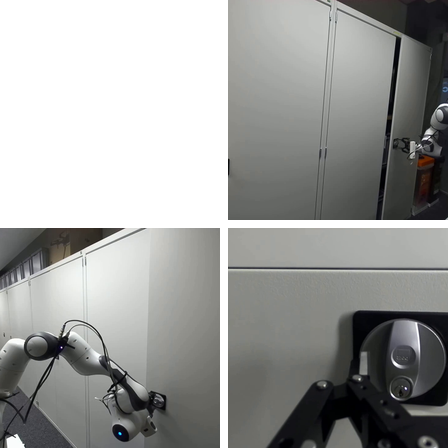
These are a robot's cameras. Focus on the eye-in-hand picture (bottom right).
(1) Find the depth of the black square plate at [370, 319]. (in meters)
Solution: 0.196
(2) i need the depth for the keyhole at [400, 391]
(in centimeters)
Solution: 18.9
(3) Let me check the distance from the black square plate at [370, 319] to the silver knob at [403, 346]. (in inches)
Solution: 1.6
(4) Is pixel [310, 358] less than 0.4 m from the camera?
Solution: yes
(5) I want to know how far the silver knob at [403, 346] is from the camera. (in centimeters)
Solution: 18.2
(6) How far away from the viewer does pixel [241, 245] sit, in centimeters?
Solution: 23.6
